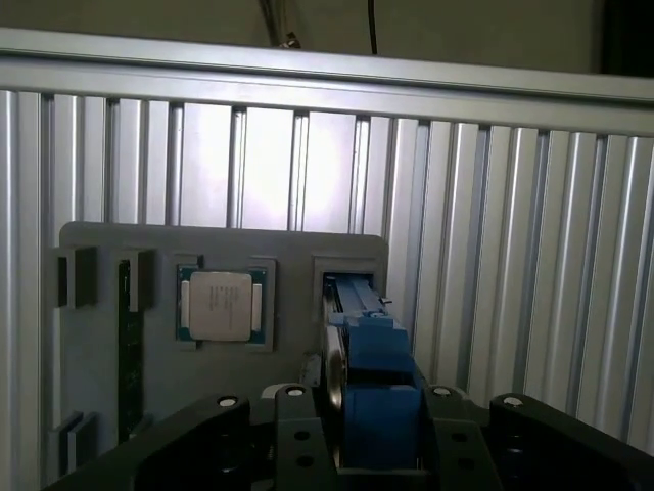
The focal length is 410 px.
### What is the distance between the camera and the disk near <378, 404>? Reply in plain English.
It's 11.0 cm away.

### What's the z-distance of the chip near <222, 305> from the camera? Reply in plain English.
It's 24.2 cm away.

### Is the surface at <521, 169> further away from the camera than the surface at <301, 426>?
Yes.

### What's the distance from my viewpoint to the surface at <86, 306>? Reply in plain English.
Somewhere near 25.3 cm.

### Range to the surface at <492, 240>? Reply in plain English.
About 26.9 cm from the camera.

### What's the camera's distance to the surface at <71, 100>? Reply in plain English.
That's 24.9 cm.

### i need the depth for the surface at <36, 101>
Reply in plain English.
Roughly 24.9 cm.

